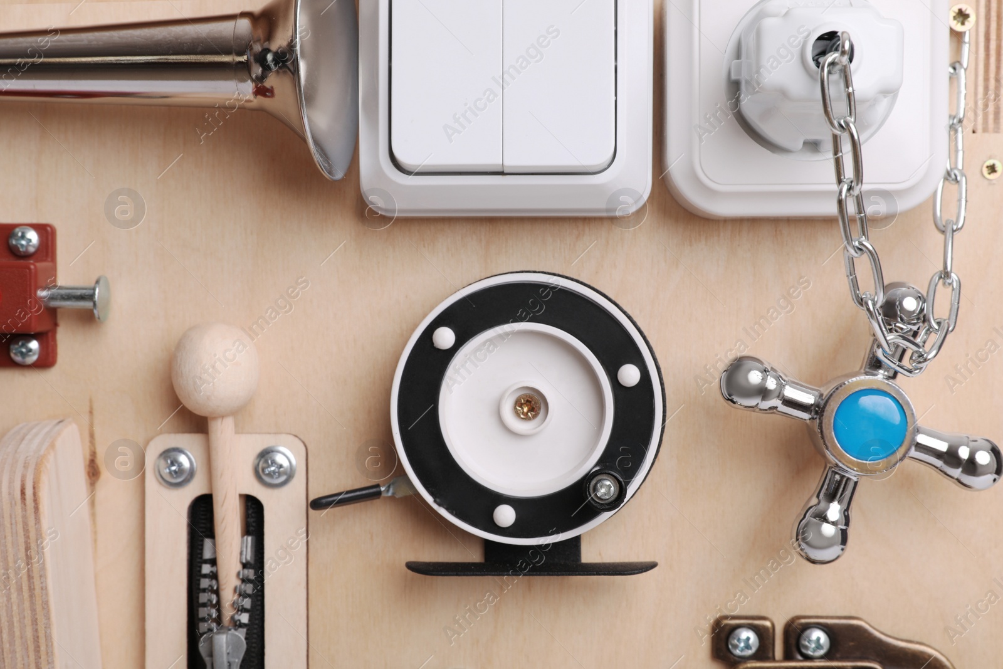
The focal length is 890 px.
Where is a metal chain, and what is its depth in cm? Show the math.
Location: (857, 245)
Edge pixels: (849, 34), (918, 374)
Size in pixels = sqrt((918 - 849)^2 + (374 - 34)^2) = 347 px
Physical size ≈ 9.3 cm
Distance from the camera = focal length * physical size / size in pixels = 890 * 9.3 / 347 = 23.9 cm
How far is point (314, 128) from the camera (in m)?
0.245
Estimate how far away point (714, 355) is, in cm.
26.7
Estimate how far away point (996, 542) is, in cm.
26.6
